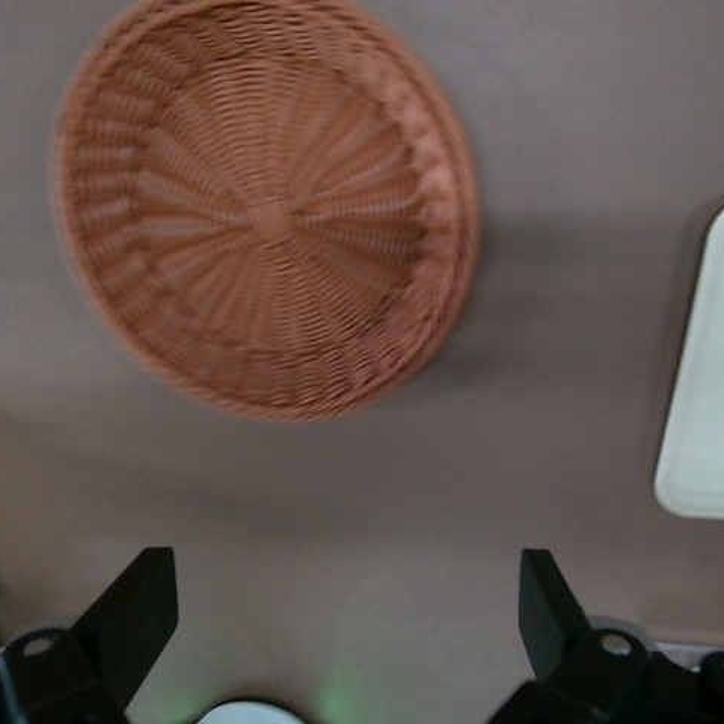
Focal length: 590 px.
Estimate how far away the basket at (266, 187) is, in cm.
40.9
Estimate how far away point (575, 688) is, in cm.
9.1
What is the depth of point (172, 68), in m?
0.391
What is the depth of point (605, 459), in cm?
49.6
